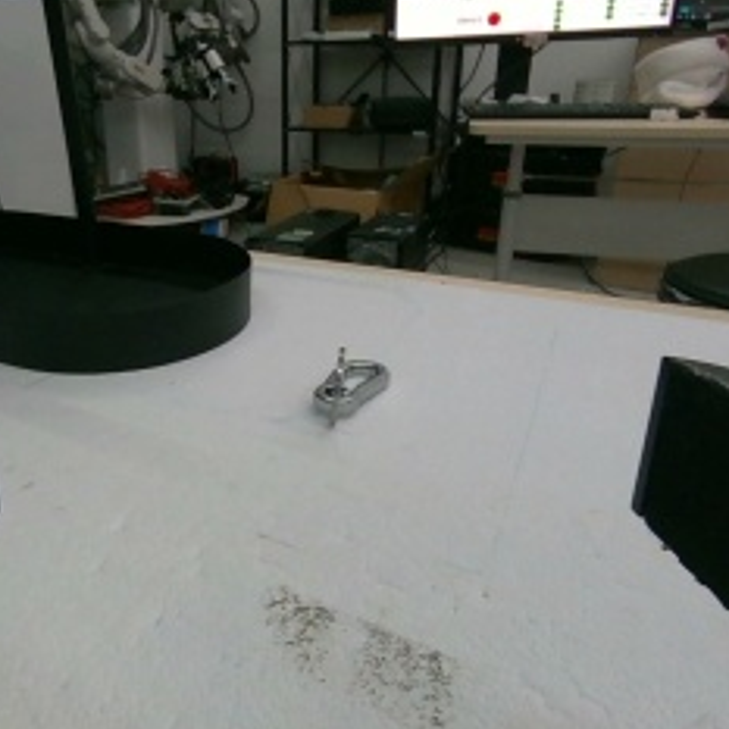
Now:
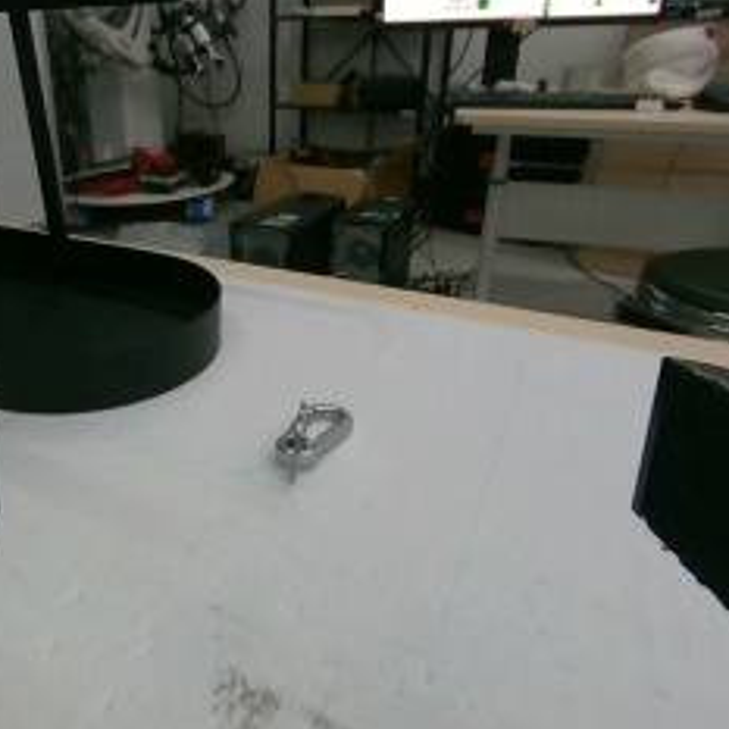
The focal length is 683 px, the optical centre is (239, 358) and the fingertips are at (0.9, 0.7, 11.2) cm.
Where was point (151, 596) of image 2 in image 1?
[196, 525]
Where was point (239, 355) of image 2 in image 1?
[270, 323]
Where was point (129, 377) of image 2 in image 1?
[162, 341]
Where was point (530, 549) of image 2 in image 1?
[579, 483]
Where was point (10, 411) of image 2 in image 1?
[43, 371]
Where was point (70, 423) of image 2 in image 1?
[104, 381]
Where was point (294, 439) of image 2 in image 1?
[333, 389]
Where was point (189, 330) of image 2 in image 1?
[220, 295]
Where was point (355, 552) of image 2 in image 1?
[401, 486]
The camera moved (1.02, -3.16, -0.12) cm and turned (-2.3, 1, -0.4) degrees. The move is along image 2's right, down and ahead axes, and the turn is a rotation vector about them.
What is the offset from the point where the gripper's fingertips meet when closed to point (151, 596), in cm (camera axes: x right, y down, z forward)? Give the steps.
Same point in image 1: (196, 525)
Lens distortion: small
With the camera's turn undone = (196, 525) rotated by (2.3, -1, 0.4) degrees = (183, 496)
Parallax in y = 496 - 596 = -100 px
Pixels from centre = 496 - 358 = 138 px
Depth = (focal length * move down - pixels from centre * move ahead) / parallax = (683 * (-3.16) - 138 * (-0.12)) / (-100) = (-2158.28 - (-16.56)) / (-100) = -2141.72 / (-100) = 21.4 cm
Right of the camera = (x - centre x) * depth / focal length = (151 - 239) * 21.4 / 683 = -2.8 cm
Down from the camera = (y - centre y) * depth / focal length = (596 - 358) * 21.4 / 683 = 7.5 cm
From the fingertips = (right, down, depth) - fingertips = (-2.8, 7.5, 21.4) - (0.9, 0.7, 11.2) = (-3.7, 6.8, 10.2) cm
If I closed now, would that point be between the fingertips? no
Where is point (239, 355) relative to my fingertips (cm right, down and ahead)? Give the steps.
Same point in image 1: (270, 323)
Lens distortion: small
With the camera's turn undone = (270, 323) rotated by (2.3, -1, 0.4) degrees = (258, 296)
Parallax in y = 296 - 355 = -59 px
Pixels from centre = 296 - 358 = -62 px
Depth = (focal length * move down - pixels from centre * move ahead) / parallax = (683 * (-3.16) - (-62) * (-0.12)) / (-59) = (-2158.28 - 7.44) / (-59) = -2165.72 / (-59) = 36.7 cm
Right of the camera = (x - centre x) * depth / focal length = (239 - 239) * 36.7 / 683 = 0.0 cm
Down from the camera = (y - centre y) * depth / focal length = (355 - 358) * 36.7 / 683 = -0.2 cm
From the fingertips = (right, down, depth) - fingertips = (0.0, -0.2, 36.7) - (0.9, 0.7, 11.2) = (-0.9, -0.9, 25.5) cm
If I closed now, would that point be between the fingertips? no
